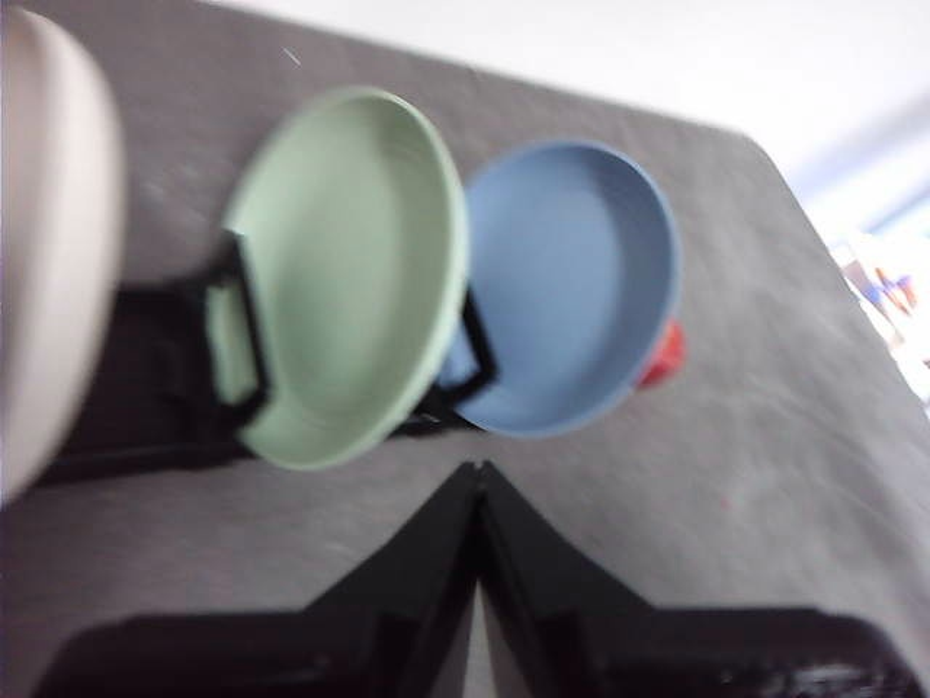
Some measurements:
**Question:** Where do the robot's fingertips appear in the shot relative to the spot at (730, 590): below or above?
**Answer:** Above

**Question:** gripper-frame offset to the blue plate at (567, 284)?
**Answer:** Right by 6.1 centimeters, down by 4.5 centimeters, forward by 33.3 centimeters

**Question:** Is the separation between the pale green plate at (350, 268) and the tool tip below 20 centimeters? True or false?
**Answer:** False

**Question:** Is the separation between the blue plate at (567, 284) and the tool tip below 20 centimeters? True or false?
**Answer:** False

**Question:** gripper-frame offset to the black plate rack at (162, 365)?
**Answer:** Left by 18.2 centimeters, down by 7.1 centimeters, forward by 25.0 centimeters

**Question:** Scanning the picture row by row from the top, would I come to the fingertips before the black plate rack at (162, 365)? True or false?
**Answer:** False

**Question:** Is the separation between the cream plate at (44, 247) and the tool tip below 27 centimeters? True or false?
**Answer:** True

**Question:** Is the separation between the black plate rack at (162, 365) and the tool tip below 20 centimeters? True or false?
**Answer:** False

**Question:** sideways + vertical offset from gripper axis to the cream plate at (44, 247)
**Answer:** Left by 12.7 centimeters, up by 3.1 centimeters

